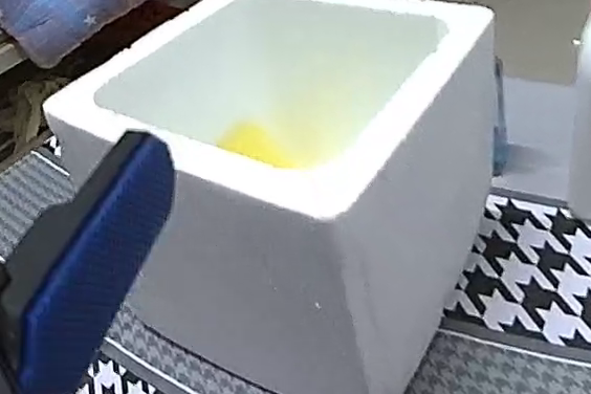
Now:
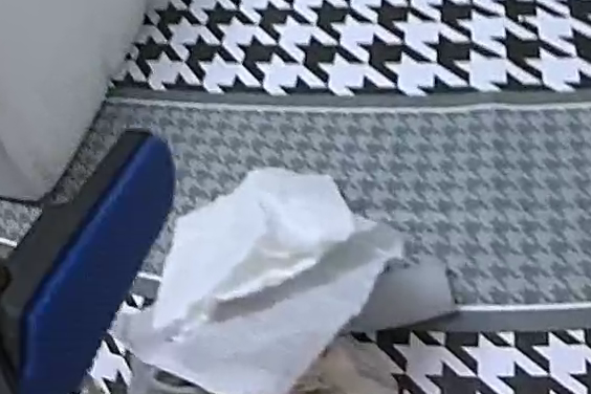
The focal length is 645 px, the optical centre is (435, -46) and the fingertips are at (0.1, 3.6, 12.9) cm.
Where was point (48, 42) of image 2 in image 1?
[421, 290]
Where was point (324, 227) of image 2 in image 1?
out of view
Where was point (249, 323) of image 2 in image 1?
out of view
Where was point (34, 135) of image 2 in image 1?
[392, 376]
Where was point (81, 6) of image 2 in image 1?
[443, 253]
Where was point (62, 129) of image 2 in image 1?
[409, 366]
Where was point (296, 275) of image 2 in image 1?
out of view
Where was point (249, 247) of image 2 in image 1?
out of view
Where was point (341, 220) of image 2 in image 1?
out of view
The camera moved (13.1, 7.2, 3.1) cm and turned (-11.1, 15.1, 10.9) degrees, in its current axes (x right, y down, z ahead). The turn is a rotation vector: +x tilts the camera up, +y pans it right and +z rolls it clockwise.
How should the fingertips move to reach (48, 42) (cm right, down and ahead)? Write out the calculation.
Same point in image 1: (421, 290)
Lens distortion: too large to triangulate
Estimated depth: about 27.3 cm
Right of the camera: about -19.0 cm
Down from the camera: about 4.3 cm
Offset = (right, down, depth) - fingertips = (-19.0, 4.3, 27.3) - (0.1, 3.6, 12.9) = (-19.1, 0.7, 14.4) cm
Between the fingers? no
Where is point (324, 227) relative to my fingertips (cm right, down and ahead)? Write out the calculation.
Same point in image 1: out of view, so can't triangulate
Estimated depth: about 17.0 cm
Right of the camera: about -3.2 cm
Down from the camera: about 7.8 cm
Offset = (right, down, depth) - fingertips = (-3.2, 7.8, 17.0) - (0.1, 3.6, 12.9) = (-3.3, 4.2, 4.1) cm
Between the fingers? no
